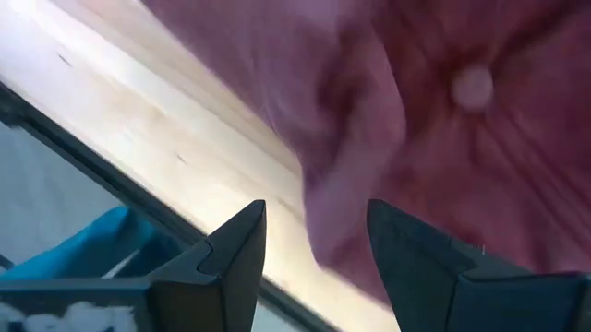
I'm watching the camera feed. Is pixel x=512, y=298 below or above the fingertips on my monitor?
below

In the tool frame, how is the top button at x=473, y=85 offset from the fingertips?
right: 71mm / up: 42mm / forward: 45mm

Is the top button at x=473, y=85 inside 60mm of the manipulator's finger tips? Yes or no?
no

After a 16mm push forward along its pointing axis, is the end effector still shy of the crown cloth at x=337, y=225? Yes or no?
yes

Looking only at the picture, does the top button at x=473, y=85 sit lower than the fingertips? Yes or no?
no

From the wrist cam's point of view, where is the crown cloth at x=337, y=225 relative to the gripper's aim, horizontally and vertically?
right: 11mm / down: 25mm

